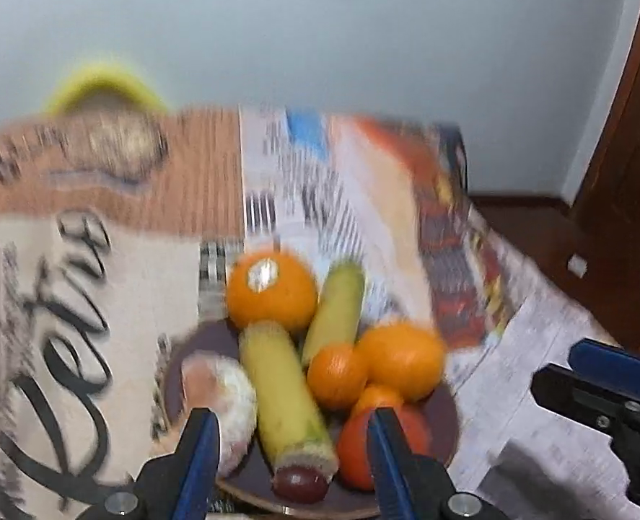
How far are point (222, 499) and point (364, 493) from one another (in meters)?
0.079

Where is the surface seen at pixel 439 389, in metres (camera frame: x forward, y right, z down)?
(0.301, 0.086, 0.091)

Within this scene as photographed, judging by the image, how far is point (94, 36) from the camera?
97.7cm

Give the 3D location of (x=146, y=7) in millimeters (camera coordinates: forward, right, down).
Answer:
(992, -448, -693)

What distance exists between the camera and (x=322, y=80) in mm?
1323

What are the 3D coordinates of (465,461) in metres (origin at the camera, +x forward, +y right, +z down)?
(0.266, 0.100, 0.133)

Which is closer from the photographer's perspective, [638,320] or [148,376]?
[148,376]

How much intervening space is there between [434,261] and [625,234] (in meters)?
1.867

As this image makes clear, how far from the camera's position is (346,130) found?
1.892ft

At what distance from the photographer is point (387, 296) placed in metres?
0.387

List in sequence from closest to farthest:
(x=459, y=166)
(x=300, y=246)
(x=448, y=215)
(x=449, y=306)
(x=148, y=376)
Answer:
(x=148, y=376)
(x=449, y=306)
(x=300, y=246)
(x=448, y=215)
(x=459, y=166)

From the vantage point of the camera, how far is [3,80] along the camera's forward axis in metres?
0.922

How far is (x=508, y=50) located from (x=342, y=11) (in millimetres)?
707

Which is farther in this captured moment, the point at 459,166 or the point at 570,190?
the point at 570,190

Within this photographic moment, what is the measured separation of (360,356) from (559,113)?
1.995 m

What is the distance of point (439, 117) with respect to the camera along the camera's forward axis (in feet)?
5.128

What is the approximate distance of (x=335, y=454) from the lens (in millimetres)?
217

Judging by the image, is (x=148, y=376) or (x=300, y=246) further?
(x=300, y=246)

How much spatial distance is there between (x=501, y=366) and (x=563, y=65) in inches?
71.62

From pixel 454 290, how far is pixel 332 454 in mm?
242

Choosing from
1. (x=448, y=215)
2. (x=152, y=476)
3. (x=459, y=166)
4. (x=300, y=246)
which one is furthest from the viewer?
(x=459, y=166)

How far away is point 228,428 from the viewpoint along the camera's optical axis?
0.678 feet

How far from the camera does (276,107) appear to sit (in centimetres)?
132.6
